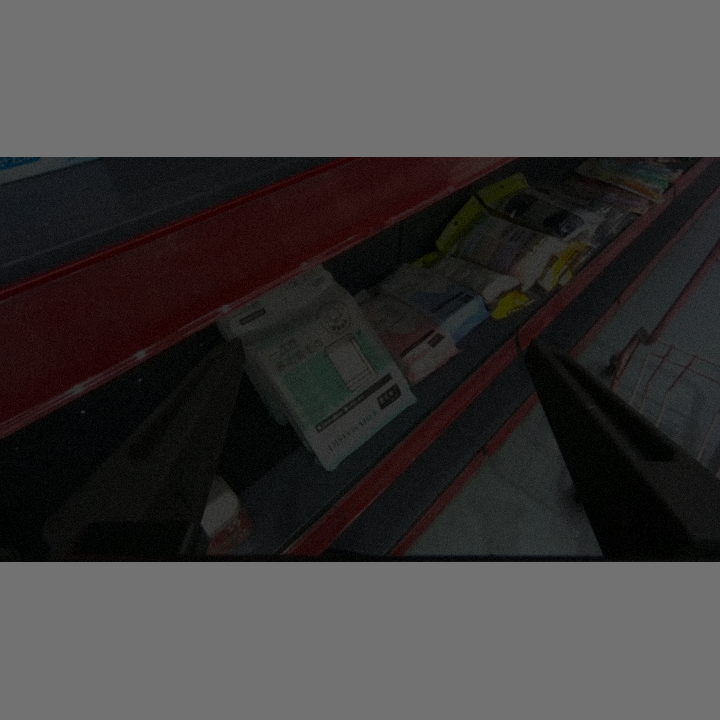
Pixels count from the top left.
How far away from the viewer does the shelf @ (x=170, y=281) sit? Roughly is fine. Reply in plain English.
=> From the viewpoint of this photo, the shelf @ (x=170, y=281) is 15 cm away.
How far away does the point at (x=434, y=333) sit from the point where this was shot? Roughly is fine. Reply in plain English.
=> The camera sees the point at (x=434, y=333) at a depth of 63 cm.
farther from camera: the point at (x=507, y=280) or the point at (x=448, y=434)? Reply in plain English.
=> Measured from the camera, the farther of the point at (x=507, y=280) and the point at (x=448, y=434) is the point at (x=448, y=434).
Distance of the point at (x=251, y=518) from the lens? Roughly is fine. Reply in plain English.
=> Measured from the camera, the point at (x=251, y=518) is 48 cm away.
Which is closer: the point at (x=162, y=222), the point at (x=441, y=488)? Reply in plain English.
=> Comparing the point at (x=162, y=222) and the point at (x=441, y=488), the smaller distance from the camera belongs to the point at (x=162, y=222).
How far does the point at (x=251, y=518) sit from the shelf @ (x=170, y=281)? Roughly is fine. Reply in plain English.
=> The segment joining the shelf @ (x=170, y=281) and the point at (x=251, y=518) has a length of 41 cm.
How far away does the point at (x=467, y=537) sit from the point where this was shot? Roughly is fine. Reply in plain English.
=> The estimated depth of the point at (x=467, y=537) from the camera is 93 cm.
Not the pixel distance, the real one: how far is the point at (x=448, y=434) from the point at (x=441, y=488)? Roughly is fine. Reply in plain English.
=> Between the point at (x=448, y=434) and the point at (x=441, y=488), the distance is 15 cm.
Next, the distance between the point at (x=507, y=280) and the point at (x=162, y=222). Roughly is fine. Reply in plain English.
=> Taking depth into account, the point at (x=507, y=280) and the point at (x=162, y=222) are 70 cm apart.
